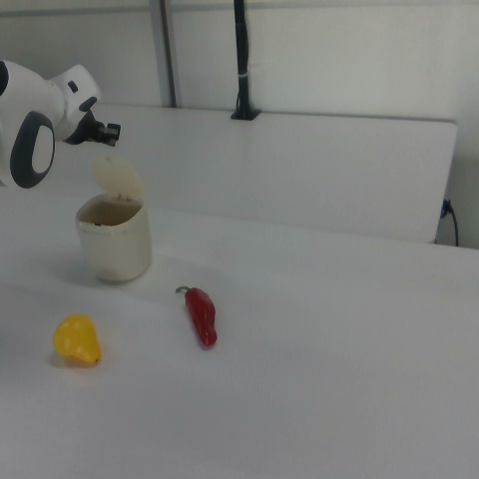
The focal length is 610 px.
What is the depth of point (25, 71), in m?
0.879
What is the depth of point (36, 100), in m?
0.889
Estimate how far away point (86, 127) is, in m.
1.027
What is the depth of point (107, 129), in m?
1.068
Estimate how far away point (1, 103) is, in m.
0.844
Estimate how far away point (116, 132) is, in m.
1.071
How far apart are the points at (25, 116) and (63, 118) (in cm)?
9.1
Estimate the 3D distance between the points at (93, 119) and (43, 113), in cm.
14.7
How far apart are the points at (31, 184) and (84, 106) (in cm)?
16.1
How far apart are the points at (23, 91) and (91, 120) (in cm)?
19.0
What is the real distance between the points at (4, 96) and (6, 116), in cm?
2.9
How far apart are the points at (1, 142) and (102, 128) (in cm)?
24.3
